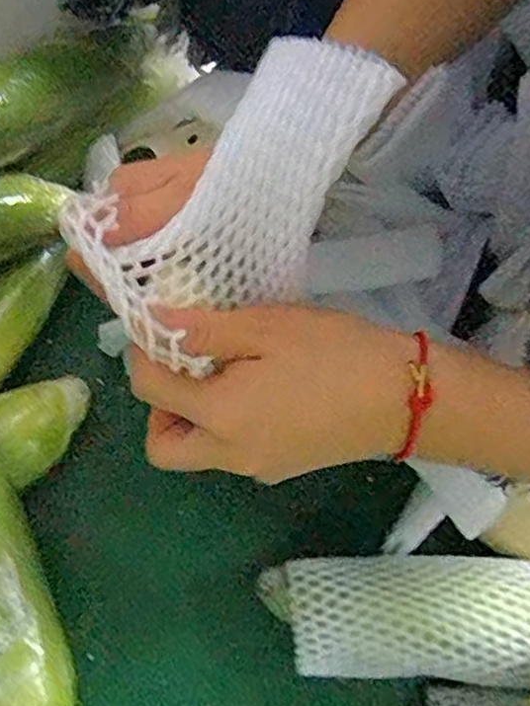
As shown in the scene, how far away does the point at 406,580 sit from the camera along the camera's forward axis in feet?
1.34

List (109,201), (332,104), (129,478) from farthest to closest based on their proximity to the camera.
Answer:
1. (129,478)
2. (109,201)
3. (332,104)

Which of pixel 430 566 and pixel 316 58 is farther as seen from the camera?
pixel 430 566

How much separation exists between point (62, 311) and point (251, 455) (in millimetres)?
269

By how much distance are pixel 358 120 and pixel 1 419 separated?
0.30 m

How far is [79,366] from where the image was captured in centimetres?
47.1

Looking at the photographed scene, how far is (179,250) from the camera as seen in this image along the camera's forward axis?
252 mm

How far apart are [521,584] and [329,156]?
1.014 ft

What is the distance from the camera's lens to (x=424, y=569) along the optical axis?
0.42 m

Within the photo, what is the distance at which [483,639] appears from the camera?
0.39 m

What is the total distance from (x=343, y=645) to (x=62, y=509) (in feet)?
0.67

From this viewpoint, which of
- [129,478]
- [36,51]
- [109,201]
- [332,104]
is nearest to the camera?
[332,104]

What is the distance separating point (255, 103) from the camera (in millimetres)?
242

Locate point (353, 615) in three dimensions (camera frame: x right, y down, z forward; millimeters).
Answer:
(50, 156, 397)

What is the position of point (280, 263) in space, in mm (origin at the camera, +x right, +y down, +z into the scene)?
(5, -37, 256)

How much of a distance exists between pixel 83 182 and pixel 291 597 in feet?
1.09

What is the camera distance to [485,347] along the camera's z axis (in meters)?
0.48

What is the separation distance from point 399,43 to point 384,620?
32.4 cm

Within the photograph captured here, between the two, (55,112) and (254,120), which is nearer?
(254,120)

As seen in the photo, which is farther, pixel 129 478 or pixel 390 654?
pixel 129 478

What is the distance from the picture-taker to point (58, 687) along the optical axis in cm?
35.9

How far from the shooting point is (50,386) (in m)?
0.42

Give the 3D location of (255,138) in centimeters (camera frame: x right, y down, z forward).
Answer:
(-0.4, -8.1, 23.3)
